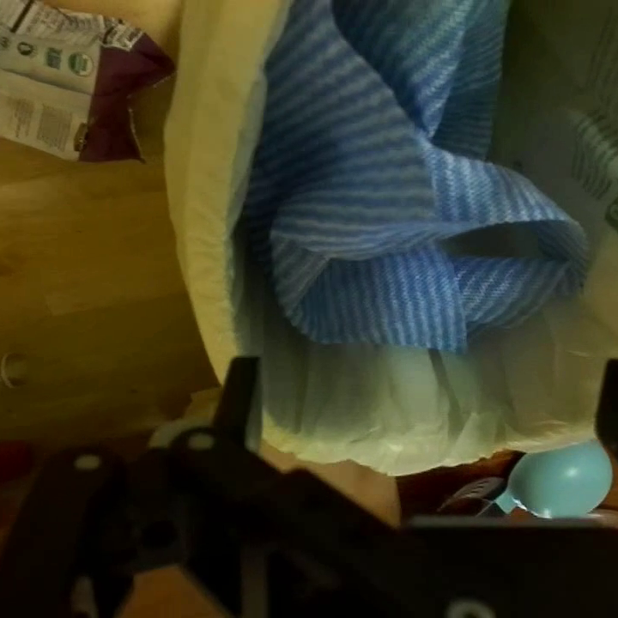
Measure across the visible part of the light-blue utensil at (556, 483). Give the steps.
True size: about 6.9 cm
Endpoints: (509, 494), (612, 472)
Apparent size = sqrt((612 - 509)^2 + (494 - 472)^2) = 105 px
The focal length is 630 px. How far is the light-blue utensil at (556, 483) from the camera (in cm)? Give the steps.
Distance = focal length * true size / apparent size = 630 * 6.9 / 105 = 41.4 cm
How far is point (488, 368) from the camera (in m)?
0.309
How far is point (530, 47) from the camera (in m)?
0.276
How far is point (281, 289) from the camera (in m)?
0.274
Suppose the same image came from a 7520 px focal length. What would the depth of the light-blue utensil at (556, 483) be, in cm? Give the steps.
Distance = focal length * true size / apparent size = 7520 * 6.9 / 105 = 494.2 cm
